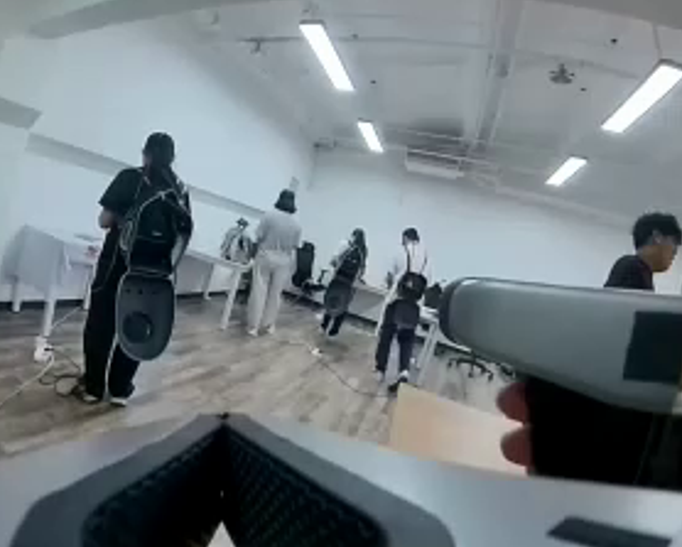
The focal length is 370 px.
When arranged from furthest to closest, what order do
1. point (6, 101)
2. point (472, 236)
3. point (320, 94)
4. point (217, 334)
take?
point (472, 236), point (320, 94), point (217, 334), point (6, 101)

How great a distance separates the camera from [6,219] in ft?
5.982

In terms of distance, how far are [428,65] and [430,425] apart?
382.4cm

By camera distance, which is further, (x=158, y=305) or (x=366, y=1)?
(x=366, y=1)

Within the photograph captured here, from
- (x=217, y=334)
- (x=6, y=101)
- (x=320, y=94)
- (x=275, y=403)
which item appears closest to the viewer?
(x=6, y=101)

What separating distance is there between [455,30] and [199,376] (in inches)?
145.50

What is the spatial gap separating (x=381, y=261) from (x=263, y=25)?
438.7 centimetres

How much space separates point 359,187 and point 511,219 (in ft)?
8.672

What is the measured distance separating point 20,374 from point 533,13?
14.955ft

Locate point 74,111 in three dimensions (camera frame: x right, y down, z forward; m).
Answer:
(-2.002, -1.275, 2.188)

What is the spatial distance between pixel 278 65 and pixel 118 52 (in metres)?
2.216

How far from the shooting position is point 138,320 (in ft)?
5.235

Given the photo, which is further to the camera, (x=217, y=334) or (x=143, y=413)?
(x=217, y=334)

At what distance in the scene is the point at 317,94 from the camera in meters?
4.991

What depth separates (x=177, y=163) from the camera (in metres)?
3.564

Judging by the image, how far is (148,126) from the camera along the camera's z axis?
9.820ft

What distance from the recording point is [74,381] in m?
1.795

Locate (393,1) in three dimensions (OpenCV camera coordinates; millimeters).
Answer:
(575, -2249, 2750)

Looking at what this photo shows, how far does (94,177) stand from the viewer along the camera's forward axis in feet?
8.628

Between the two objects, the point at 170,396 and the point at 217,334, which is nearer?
the point at 170,396

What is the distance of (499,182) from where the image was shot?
6.292 meters

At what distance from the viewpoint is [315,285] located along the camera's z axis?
21.695ft

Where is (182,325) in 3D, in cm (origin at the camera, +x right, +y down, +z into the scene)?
(-162.4, 57.2, 362.0)
